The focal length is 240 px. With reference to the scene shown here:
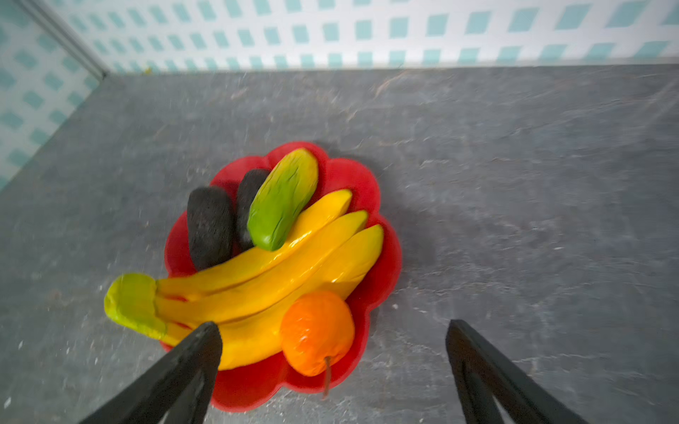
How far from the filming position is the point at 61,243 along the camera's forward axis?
0.368m

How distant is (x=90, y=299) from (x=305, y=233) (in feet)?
1.022

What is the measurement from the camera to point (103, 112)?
20.67 inches

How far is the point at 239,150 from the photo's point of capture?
1.279 feet

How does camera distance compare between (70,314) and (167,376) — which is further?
(70,314)

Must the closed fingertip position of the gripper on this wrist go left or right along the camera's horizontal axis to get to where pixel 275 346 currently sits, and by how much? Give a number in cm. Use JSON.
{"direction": "left", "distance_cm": 5.2}

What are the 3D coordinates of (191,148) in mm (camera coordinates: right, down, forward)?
(-249, -88, 415)

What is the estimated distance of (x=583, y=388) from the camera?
193mm

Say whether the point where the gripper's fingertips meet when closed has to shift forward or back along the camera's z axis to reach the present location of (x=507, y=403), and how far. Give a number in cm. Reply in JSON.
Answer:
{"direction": "back", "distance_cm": 3.0}

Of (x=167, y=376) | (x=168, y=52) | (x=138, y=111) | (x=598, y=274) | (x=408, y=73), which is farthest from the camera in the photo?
(x=168, y=52)

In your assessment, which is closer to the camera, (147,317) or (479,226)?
(147,317)

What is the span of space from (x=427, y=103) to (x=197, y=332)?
384mm

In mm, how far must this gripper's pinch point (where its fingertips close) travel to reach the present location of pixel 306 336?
97

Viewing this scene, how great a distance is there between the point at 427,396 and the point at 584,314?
158mm

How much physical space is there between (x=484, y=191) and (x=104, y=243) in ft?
1.742

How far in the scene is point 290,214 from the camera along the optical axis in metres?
0.241

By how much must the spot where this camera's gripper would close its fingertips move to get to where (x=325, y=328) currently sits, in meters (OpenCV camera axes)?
(-0.005, 0.039, 0.086)

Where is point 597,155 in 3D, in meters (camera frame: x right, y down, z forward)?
(0.310, -0.051, 0.278)

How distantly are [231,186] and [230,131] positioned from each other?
0.153m

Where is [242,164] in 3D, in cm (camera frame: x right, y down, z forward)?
(-11.9, -4.7, 30.9)

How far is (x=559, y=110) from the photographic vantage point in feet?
1.033

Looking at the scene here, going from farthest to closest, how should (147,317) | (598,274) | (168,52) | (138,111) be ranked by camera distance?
1. (168,52)
2. (138,111)
3. (598,274)
4. (147,317)

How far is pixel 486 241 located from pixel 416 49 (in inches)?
13.33

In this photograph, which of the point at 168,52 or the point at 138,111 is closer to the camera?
the point at 138,111

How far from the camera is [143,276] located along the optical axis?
18.2cm

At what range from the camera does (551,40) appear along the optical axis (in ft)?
1.196

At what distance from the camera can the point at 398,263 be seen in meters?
0.214
